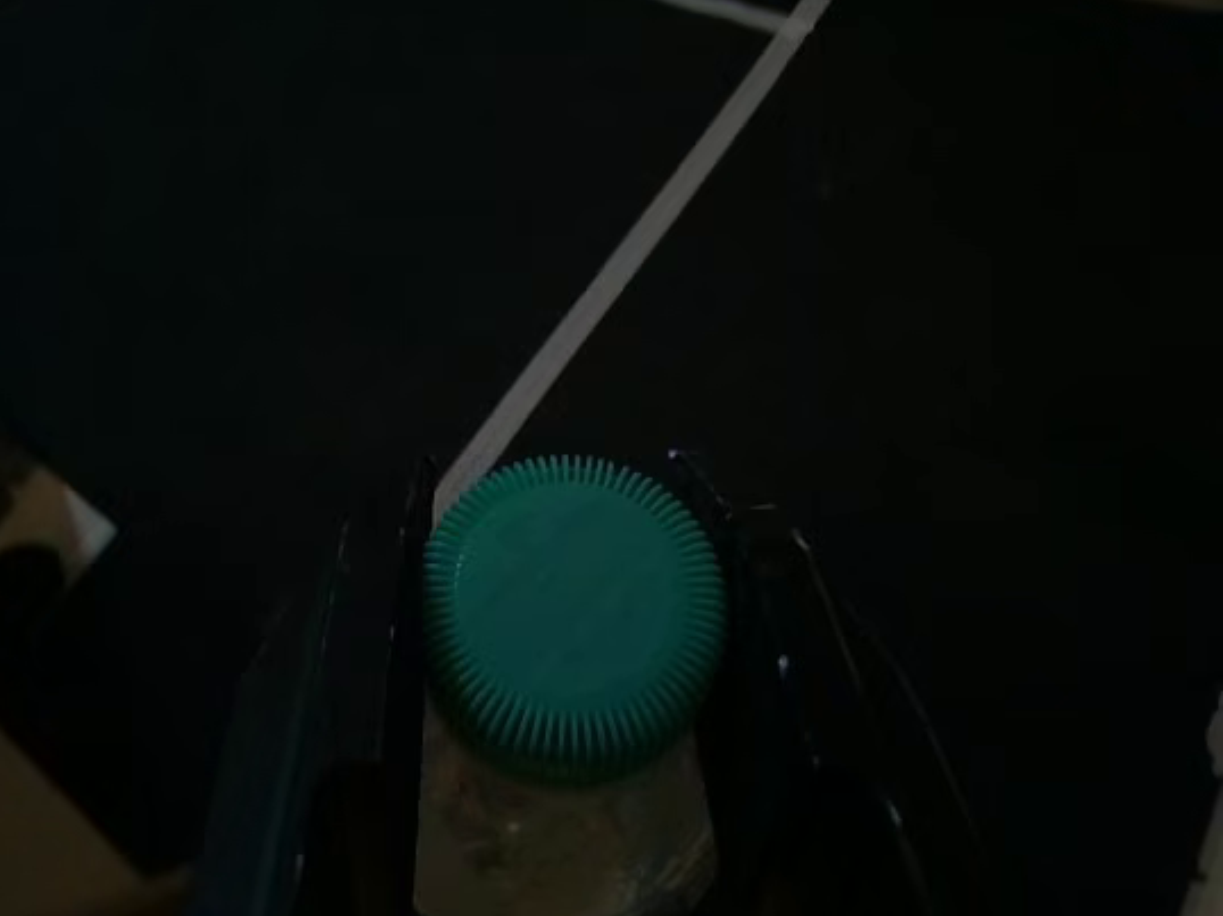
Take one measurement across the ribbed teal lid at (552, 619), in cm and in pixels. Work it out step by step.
Physical size ≈ 2.7 cm
Edge pixels: (426, 619), (724, 619)
Apparent size = 724 − 426 = 298 px
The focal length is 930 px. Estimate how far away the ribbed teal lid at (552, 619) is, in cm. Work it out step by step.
Distance = focal length × physical size ÷ apparent size = 930 × 2.7 ÷ 298 = 8.4 cm
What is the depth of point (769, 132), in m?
1.11
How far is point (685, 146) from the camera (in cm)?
112.9
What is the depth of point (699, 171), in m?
1.10
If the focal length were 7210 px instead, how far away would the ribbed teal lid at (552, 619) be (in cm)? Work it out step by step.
Distance = focal length × physical size ÷ apparent size = 7210 × 2.7 ÷ 298 = 65.3 cm
